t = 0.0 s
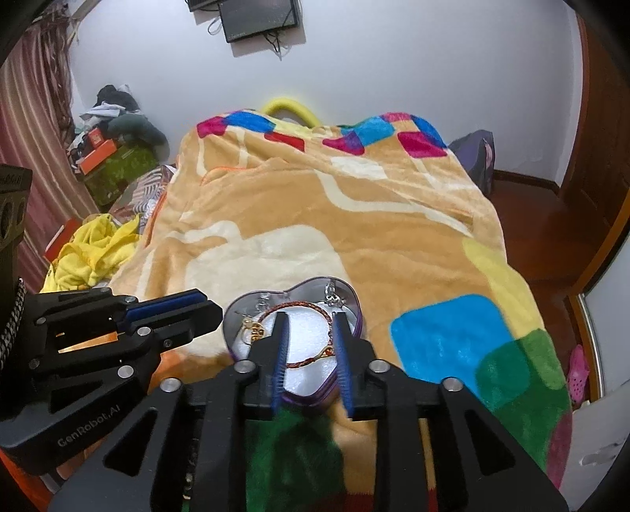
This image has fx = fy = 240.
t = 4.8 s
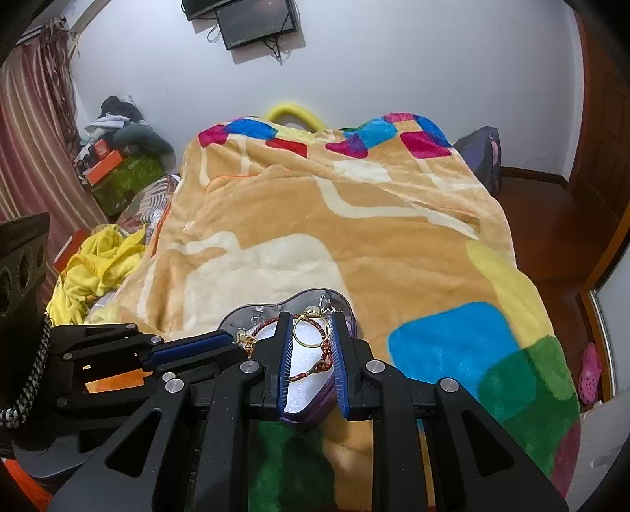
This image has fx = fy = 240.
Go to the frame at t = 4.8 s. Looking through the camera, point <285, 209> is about 286mm away.
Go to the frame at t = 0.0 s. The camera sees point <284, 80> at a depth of 1070mm.
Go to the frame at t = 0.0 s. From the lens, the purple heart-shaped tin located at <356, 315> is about 158mm away.
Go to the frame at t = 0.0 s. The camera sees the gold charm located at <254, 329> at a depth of 172mm.
